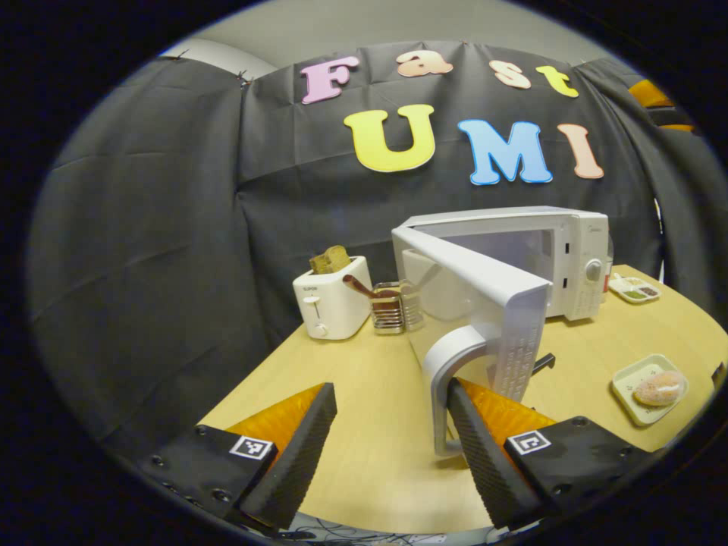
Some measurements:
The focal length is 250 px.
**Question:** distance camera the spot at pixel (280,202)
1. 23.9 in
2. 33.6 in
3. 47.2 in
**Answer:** 2. 33.6 in

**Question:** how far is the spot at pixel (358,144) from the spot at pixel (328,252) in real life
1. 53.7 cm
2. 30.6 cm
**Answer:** 1. 53.7 cm

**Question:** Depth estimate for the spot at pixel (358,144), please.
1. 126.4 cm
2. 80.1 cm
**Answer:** 2. 80.1 cm

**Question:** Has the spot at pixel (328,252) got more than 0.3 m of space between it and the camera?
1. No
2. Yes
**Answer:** 2. Yes

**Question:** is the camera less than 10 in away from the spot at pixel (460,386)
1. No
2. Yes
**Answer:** 2. Yes

